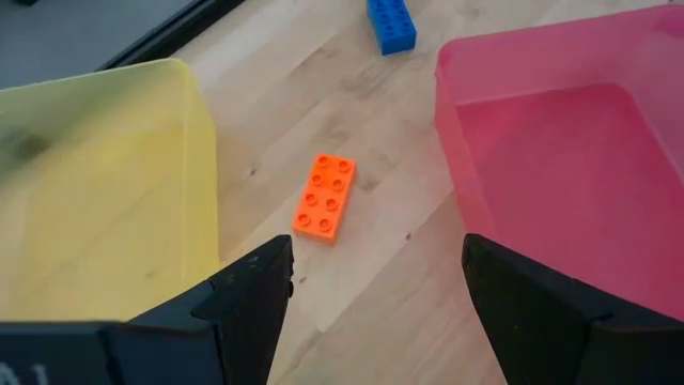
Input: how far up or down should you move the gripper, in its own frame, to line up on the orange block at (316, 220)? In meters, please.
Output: down 0.046m
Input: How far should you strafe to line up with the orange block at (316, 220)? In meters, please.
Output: left 0.031m
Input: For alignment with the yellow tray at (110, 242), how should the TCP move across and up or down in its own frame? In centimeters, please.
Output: left 19.8cm, then down 7.3cm
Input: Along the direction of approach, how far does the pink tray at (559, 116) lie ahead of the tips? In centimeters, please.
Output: 19.7cm
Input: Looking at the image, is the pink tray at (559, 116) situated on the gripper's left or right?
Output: right
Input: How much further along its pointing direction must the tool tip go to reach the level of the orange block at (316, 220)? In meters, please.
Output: 0.131m
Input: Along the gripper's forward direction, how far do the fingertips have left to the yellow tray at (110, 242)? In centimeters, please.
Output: 14.8cm
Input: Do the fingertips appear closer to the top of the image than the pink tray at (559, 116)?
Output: no
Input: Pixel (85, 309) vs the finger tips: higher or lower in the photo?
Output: lower
